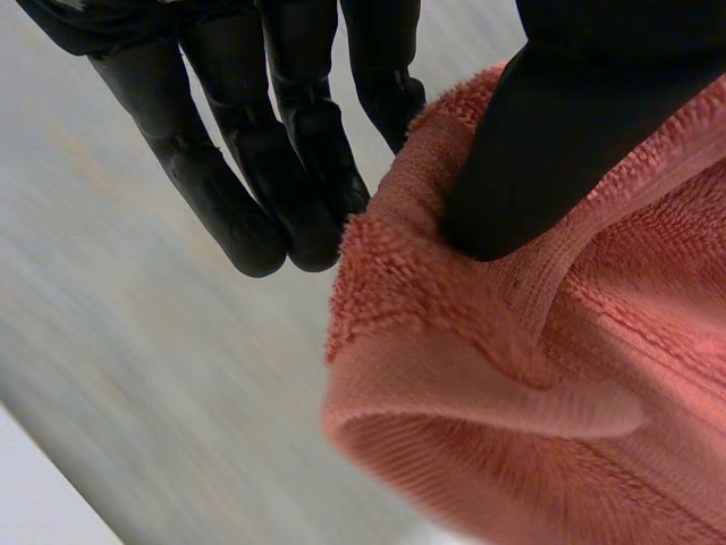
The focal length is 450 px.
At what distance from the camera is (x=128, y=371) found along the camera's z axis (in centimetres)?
45.5

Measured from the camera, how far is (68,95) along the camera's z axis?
0.42 m

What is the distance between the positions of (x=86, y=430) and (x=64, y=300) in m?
0.14

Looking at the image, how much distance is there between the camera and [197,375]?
467mm

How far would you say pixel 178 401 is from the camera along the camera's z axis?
467 mm

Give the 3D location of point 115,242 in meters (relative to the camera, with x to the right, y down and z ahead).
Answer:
(-0.248, -0.034, 0.442)

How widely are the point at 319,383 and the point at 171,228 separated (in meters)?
0.22

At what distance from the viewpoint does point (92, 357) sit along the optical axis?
0.45 m

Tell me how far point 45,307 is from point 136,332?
0.286 ft

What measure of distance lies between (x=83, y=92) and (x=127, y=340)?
0.25m

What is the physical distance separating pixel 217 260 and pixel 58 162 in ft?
0.58

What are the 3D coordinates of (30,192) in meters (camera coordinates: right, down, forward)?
(-0.323, -0.081, 0.426)

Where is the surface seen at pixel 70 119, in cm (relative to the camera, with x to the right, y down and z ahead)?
(-28.4, -15.2, 42.7)

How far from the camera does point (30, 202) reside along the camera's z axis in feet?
1.40

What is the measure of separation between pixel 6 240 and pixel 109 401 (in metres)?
0.19

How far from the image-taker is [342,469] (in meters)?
0.51

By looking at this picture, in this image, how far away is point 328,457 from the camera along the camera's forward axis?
0.51 metres

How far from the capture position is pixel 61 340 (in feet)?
1.44
